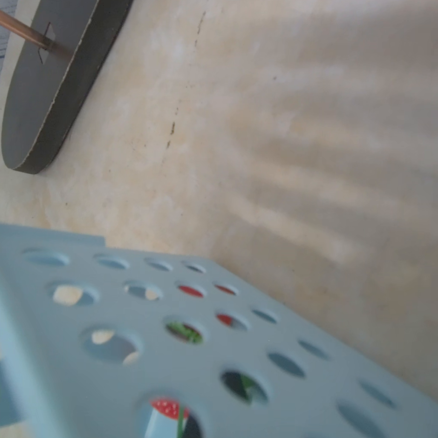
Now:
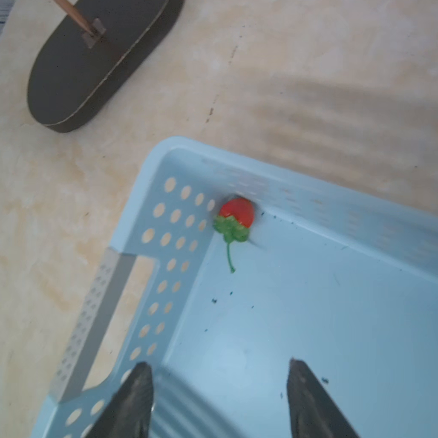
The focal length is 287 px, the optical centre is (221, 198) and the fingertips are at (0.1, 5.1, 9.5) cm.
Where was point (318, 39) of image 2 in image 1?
out of view
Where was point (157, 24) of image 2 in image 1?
[101, 12]
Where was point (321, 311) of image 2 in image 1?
out of view
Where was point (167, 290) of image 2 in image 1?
out of view
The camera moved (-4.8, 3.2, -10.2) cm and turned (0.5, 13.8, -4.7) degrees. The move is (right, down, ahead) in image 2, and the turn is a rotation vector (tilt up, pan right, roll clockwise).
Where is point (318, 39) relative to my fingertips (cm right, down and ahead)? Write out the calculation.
Same point in image 1: out of view, so can't triangulate
Depth by eye ~ 21.2 cm
Right of the camera ~ 7.2 cm
Down from the camera ~ -11.0 cm
From the fingertips = (right, down, depth) - fingertips = (7.2, -11.0, 21.2) - (0.1, 5.1, 9.5) = (7.1, -16.1, 11.7) cm
Between the fingers? no
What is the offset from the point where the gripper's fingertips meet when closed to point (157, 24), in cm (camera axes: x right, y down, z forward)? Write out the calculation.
Same point in image 1: (101, 12)
Lens distortion: small
With the camera's turn undone = (101, 12) rotated by (-0.5, -13.8, 4.7) degrees = (29, -23)
Shift in x = 29 - 157 = -128 px
Pixels from centre = 29 - 221 = -192 px
Depth = (focal length * move right - pixels from centre * move ahead) / shift = (287 * (-4.8) - (-192) * (-10.2)) / (-128) = (-1377.6 - 1958.4) / (-128) = -3336 / (-128) = 26.1 cm
Right of the camera ~ -5.9 cm
Down from the camera ~ -14.8 cm
From the fingertips = (right, down, depth) - fingertips = (-5.9, -14.8, 26.1) - (0.1, 5.1, 9.5) = (-6.0, -19.9, 16.6) cm
Between the fingers? no
